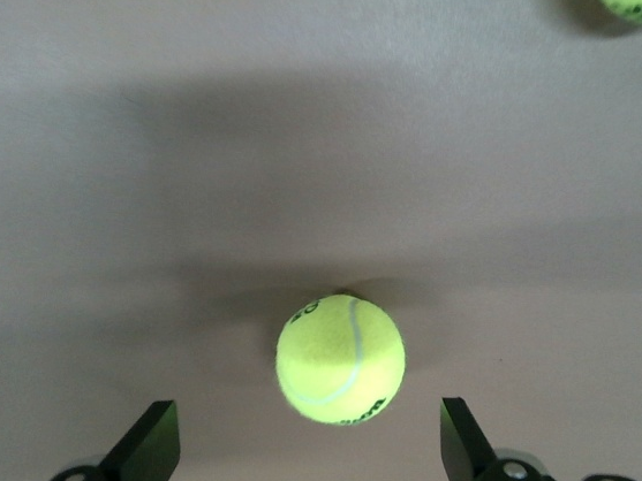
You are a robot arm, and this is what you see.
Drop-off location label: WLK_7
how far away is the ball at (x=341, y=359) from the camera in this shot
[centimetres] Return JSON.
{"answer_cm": 20.5}
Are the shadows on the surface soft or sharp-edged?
The shadows are mostly soft and blurry.
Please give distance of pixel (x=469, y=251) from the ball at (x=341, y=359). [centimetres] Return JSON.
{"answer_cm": 9.6}
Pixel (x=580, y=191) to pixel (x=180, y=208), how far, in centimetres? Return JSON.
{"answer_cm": 21.3}
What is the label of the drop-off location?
WLK_7
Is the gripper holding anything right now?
No, its two fingers are open and nothing is held between them.
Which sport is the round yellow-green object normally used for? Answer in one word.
Tennis
